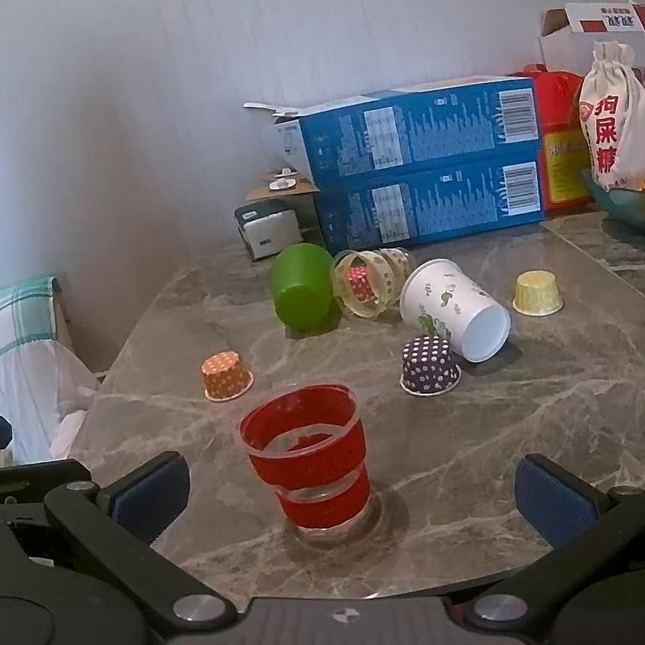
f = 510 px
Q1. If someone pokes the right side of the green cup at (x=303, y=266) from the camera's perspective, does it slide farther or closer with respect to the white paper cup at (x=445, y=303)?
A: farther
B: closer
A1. A

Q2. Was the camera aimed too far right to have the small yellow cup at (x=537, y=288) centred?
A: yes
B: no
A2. B

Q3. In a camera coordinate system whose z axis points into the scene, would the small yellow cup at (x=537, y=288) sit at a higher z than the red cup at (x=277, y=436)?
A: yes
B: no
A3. A

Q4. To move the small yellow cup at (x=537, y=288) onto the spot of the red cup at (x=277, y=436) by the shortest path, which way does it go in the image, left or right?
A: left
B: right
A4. A

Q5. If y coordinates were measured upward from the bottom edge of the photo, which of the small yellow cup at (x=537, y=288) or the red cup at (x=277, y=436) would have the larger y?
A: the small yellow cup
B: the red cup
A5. A

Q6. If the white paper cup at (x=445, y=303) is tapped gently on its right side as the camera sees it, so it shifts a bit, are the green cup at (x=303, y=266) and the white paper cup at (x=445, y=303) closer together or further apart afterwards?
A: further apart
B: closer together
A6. B

